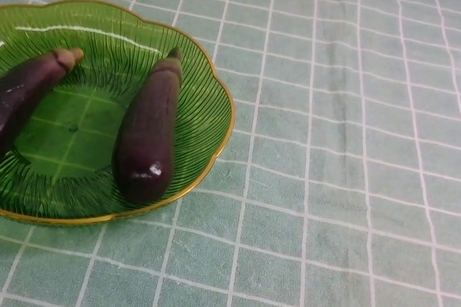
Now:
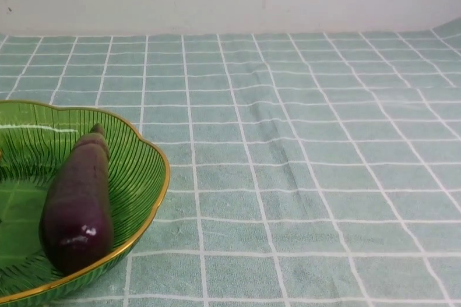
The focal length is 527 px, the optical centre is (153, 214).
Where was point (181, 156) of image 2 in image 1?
[247, 91]
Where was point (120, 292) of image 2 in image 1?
[169, 222]
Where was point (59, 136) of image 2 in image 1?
[138, 50]
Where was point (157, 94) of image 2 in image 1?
[239, 9]
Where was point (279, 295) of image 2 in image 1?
[299, 254]
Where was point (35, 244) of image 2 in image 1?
[104, 159]
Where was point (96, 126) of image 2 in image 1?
[175, 49]
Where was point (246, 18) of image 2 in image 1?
out of view
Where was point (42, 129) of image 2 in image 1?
[125, 40]
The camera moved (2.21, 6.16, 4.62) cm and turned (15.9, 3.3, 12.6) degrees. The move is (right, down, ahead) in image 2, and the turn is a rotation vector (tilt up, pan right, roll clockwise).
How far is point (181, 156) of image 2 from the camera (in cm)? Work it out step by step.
Same point in image 1: (247, 91)
Lens distortion: small
Corrected for the turn = (247, 91) rotated by (-15.9, -3.3, -12.6) degrees = (202, 225)
Parallax in y = 225 - 156 = 69 px
Pixels from centre = 225 - 214 = 11 px
Depth = (focal length · move down - pixels from centre · move ahead) / parallax = (527 · 6.16 - 11 · 4.62) / 69 = (3246.32 - 50.82) / 69 = 3195.5 / 69 = 46.3 cm
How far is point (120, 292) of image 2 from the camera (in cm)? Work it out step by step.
Same point in image 1: (169, 222)
Lens distortion: small
Corrected for the turn = (169, 222) rotated by (-15.9, -3.3, -12.6) degrees = (157, 371)
Parallax in y = 371 - 292 = 79 px
Pixels from centre = 371 - 214 = 157 px
Depth = (focal length · move down - pixels from centre · move ahead) / parallax = (527 · 6.16 - 157 · 4.62) / 79 = (3246.32 - 725.34) / 79 = 2520.98 / 79 = 31.9 cm
